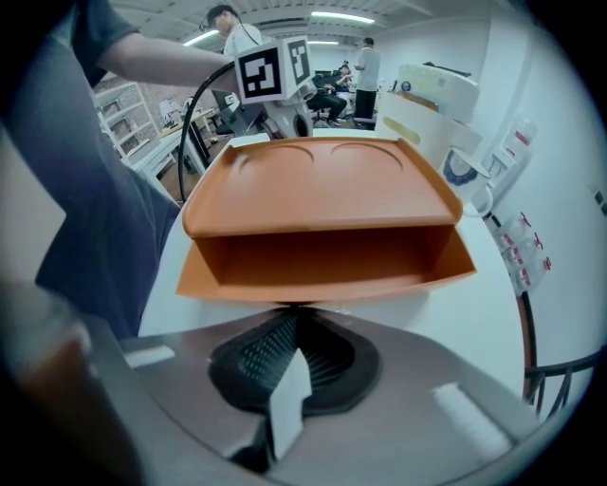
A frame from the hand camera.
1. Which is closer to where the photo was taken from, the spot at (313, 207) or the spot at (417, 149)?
The spot at (313, 207), I think.
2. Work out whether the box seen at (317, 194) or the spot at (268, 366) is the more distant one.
The box seen at (317, 194) is the more distant one.
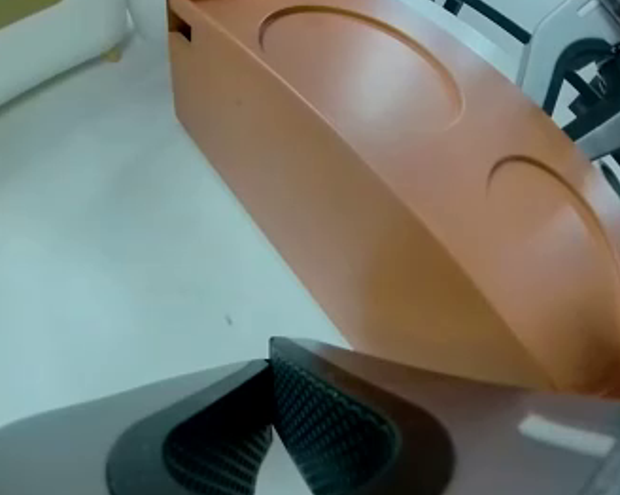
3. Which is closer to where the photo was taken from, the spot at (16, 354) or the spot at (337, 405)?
The spot at (337, 405), I think.
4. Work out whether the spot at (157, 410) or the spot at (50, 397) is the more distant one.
The spot at (50, 397) is the more distant one.
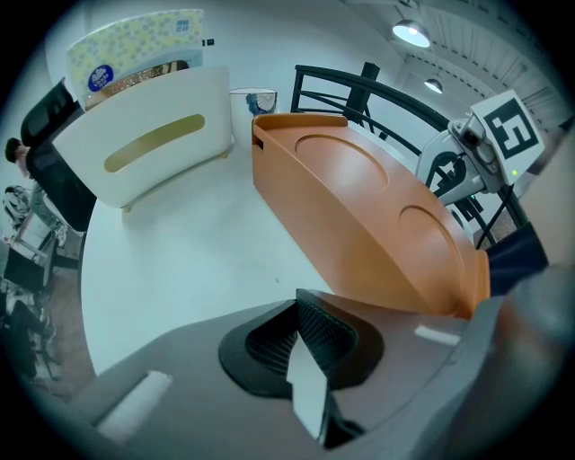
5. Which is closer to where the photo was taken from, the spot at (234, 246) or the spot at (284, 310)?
The spot at (284, 310), I think.
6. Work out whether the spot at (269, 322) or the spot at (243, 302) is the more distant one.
The spot at (243, 302) is the more distant one.
